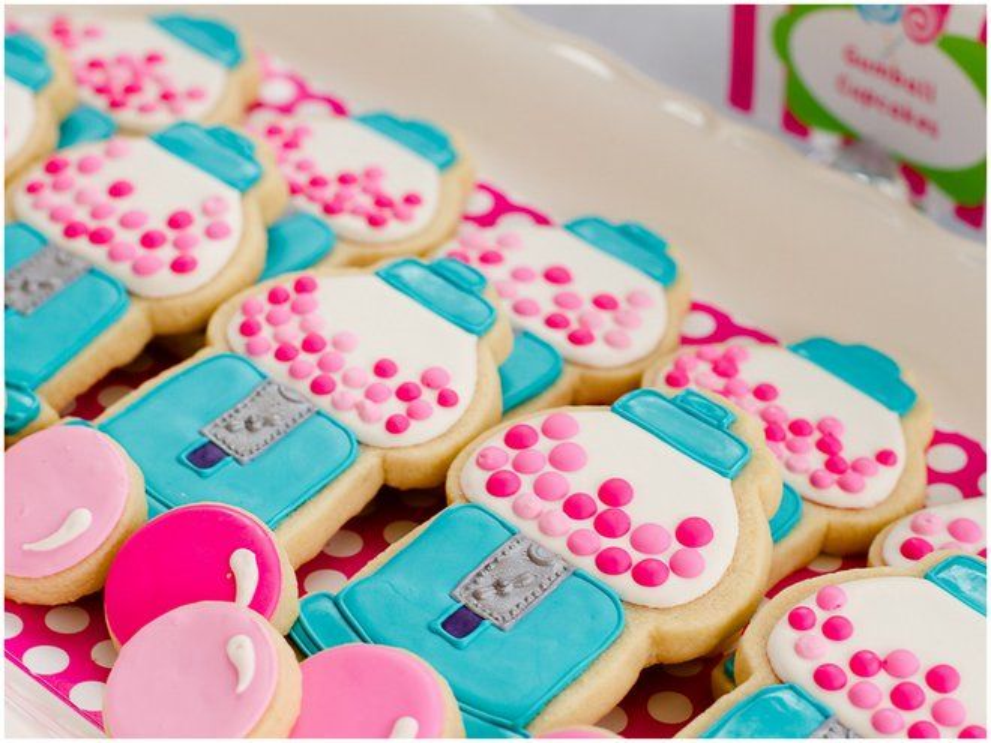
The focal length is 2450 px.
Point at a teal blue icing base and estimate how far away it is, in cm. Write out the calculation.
Location: (225, 481)
Endpoints: (105, 421), (346, 469)
Span in the image = √((346 − 105)² + (469 − 421)²) = 246 px
Real span ≈ 4.5 cm
Distance = focal length × real span ÷ span in the image = 2450 × 4.5 ÷ 246 = 44.8 cm
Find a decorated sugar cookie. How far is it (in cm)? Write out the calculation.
Location: (571, 562)
Endpoints: (305, 652), (774, 467)
Span in the image = √((774 − 305)² + (652 − 467)²) = 504 px
Real span ≈ 8.9 cm
Distance = focal length × real span ÷ span in the image = 2450 × 8.9 ÷ 504 = 43.3 cm
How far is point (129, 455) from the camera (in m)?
0.455
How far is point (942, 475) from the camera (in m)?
0.489
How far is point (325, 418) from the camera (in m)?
0.461
